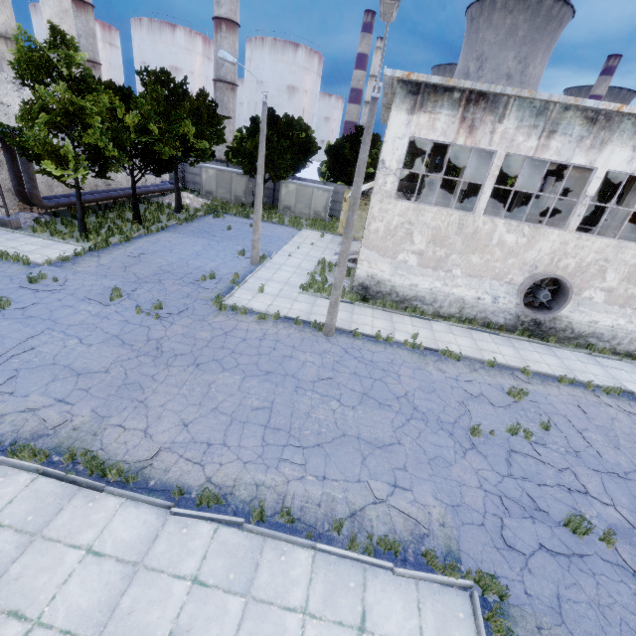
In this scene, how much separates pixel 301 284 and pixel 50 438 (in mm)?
12179

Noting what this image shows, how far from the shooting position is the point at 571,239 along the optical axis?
14.4 m

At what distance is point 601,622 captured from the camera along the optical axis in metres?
5.96

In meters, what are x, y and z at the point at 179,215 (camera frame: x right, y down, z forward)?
(-12.15, -9.02, 27.88)

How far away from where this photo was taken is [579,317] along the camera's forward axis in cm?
1591

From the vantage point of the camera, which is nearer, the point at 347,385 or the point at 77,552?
the point at 77,552

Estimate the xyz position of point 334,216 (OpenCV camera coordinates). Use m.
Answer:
(1.94, -12.03, 37.56)

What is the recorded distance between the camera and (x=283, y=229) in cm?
2927

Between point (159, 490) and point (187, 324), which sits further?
point (187, 324)

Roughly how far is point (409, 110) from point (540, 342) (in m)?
12.7

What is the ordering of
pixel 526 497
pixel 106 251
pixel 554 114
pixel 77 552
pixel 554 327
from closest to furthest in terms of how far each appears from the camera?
pixel 77 552 < pixel 526 497 < pixel 554 114 < pixel 554 327 < pixel 106 251

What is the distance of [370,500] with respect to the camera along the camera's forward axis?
7.38 meters

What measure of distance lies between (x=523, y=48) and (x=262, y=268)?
96.8m

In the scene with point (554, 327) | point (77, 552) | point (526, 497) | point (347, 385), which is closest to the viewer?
point (77, 552)

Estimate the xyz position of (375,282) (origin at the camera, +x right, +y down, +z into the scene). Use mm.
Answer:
(3032, -1872, 16875)

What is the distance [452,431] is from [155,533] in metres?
8.12

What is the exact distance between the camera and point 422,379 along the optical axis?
11.9 meters

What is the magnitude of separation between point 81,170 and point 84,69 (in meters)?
4.79

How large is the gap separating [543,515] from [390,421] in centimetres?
414

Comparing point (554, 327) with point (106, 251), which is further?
point (106, 251)

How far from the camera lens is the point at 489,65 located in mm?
77750

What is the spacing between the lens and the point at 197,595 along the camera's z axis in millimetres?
5391

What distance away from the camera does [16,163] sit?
19172mm
